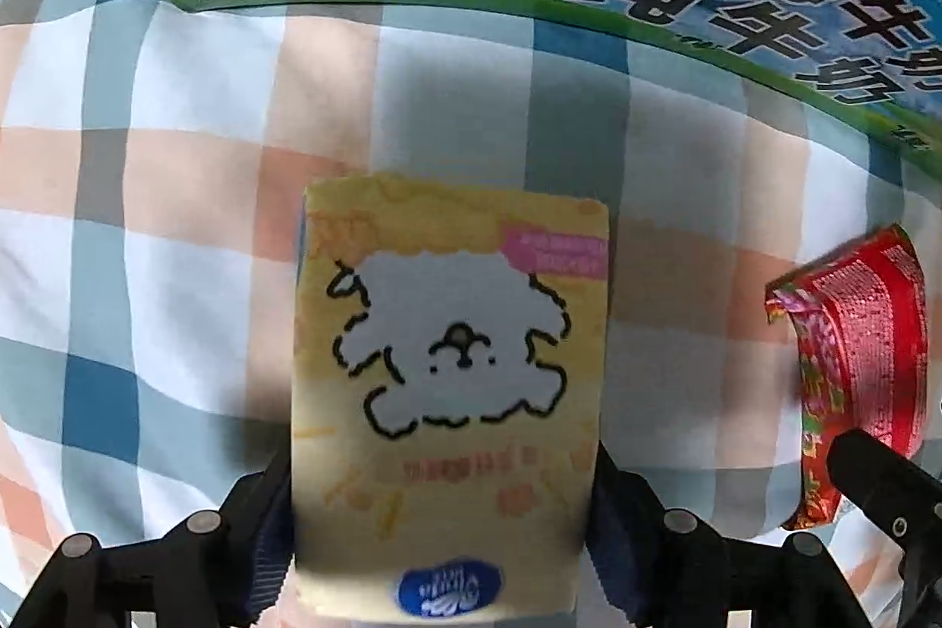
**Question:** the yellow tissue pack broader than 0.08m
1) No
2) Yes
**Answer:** 1)

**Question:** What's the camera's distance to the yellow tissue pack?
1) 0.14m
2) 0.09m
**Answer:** 2)

